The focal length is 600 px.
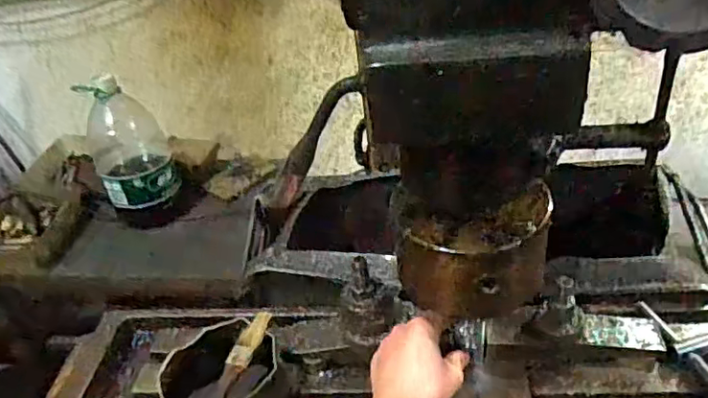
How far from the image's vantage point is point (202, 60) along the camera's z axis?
5.738 ft

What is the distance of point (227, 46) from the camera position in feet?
5.613

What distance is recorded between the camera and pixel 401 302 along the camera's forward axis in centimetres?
55.8

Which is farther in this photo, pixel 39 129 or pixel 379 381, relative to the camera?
pixel 39 129

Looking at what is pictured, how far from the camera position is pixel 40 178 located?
175.8cm

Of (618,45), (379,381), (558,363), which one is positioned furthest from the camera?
(618,45)

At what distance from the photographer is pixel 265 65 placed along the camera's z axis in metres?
1.719

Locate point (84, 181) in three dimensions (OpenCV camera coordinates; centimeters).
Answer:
(-73.3, -4.1, 169.4)

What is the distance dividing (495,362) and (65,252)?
138.0cm

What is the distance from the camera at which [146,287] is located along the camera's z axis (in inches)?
64.37

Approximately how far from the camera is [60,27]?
5.924 ft

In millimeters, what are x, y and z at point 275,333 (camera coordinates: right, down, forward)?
(-76, 132, 580)

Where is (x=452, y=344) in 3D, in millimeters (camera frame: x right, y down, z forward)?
(94, 139, 550)

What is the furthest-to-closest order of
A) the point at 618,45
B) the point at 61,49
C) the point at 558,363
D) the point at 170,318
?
the point at 61,49
the point at 618,45
the point at 170,318
the point at 558,363

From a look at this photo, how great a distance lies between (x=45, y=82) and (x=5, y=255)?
622 millimetres

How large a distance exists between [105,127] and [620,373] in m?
1.283

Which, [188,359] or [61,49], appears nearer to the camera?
[188,359]

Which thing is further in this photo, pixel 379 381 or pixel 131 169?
pixel 131 169

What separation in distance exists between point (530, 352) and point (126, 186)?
1168 millimetres

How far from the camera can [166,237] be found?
5.173ft

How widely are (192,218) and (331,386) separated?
1.069 m

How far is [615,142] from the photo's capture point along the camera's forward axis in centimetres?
39.8

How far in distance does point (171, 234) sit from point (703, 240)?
1.255 metres
